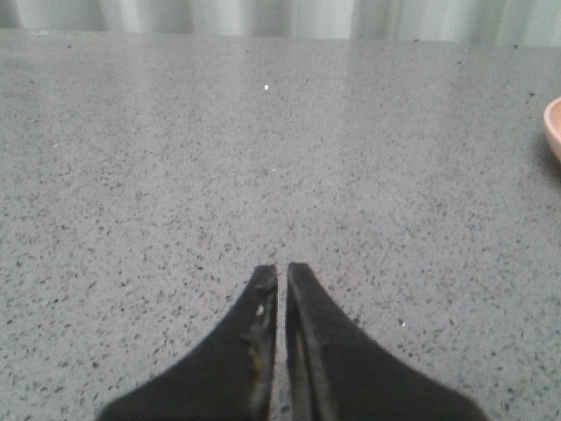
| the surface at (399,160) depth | 302 mm. |
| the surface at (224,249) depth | 216 mm. |
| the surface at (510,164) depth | 296 mm. |
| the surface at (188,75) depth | 458 mm. |
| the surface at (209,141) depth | 322 mm. |
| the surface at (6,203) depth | 249 mm. |
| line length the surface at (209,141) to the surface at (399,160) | 138 mm. |
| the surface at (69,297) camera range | 188 mm. |
